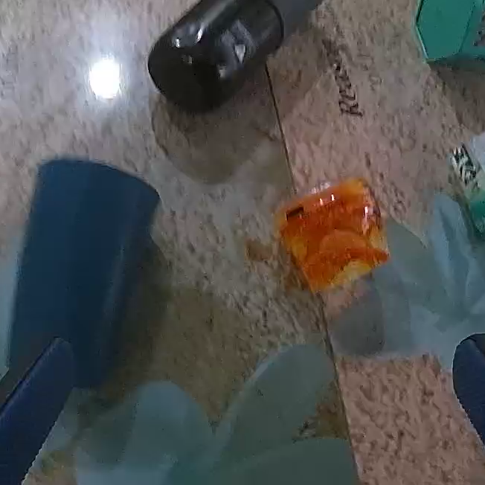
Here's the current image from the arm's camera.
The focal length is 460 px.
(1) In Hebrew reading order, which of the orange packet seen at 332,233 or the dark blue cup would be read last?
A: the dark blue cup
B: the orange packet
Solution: A
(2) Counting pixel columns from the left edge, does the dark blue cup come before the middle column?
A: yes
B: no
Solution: A
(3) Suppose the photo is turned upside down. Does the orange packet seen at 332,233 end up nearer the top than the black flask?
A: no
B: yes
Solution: B
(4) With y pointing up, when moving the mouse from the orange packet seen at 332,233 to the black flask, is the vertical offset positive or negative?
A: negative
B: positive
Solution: B
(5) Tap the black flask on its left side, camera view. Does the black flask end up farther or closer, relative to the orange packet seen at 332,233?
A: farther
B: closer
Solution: B
